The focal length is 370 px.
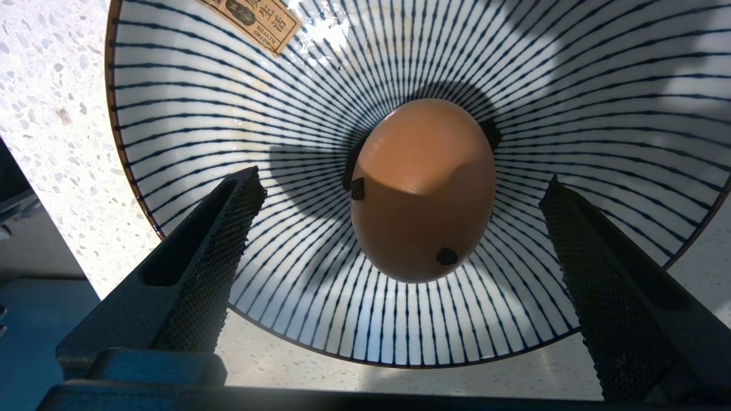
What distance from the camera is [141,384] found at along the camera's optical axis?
0.174 feet

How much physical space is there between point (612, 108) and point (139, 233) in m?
0.20

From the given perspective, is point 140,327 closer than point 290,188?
Yes

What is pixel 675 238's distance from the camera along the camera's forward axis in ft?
0.38

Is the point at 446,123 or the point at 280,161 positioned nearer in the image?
the point at 446,123

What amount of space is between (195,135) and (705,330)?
0.14m

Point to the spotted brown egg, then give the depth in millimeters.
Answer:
[422, 189], 96 millimeters

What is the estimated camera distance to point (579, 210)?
10.0 centimetres

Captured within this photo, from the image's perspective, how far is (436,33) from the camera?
4.47 inches

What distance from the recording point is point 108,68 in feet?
0.32

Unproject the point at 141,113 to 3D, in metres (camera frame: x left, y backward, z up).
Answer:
(0.069, -0.113, 0.028)

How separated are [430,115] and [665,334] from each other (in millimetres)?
70

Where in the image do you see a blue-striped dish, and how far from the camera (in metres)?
[228, 86], 0.121 metres

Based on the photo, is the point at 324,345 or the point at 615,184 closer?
the point at 615,184

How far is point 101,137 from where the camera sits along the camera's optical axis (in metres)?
0.15

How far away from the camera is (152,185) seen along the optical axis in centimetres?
12.5

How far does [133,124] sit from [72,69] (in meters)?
0.05

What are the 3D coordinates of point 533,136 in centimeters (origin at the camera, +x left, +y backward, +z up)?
(-5.9, -12.9, 2.4)

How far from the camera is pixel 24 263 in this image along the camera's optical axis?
4.517 ft
